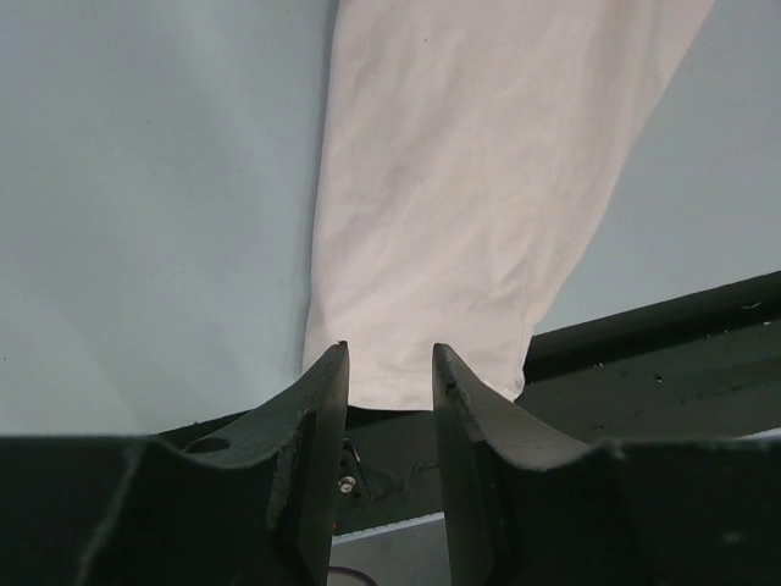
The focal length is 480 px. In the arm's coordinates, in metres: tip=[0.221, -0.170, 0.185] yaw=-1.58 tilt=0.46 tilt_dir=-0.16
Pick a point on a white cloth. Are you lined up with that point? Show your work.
White cloth: pixel (483, 121)
Going straight down, the gripper lands at: (371, 215)
Gap right in the image ≈ 0.069 m
Gap up in the image ≈ 0.056 m
Image right, in the arm's axes = (cos(yaw), sin(yaw)) = (cos(-1.58), sin(-1.58)) = (-0.009, -1.000)
Image up, in the arm's axes = (-sin(yaw), cos(yaw)) = (1.000, -0.009)
Move = gap right × image right + gap up × image up = 0.069 × (-0.009, -1.000) + 0.056 × (1.000, -0.009) = (0.055, -0.070) m
Goal = tip + move = (0.221, -0.170) + (0.055, -0.070) = (0.276, -0.240) m
Distance to move = √(0.055² + (-0.070)²) = 0.089 m
Lined up (within 0.02 m)? 0.089 ≥ 0.02, so no
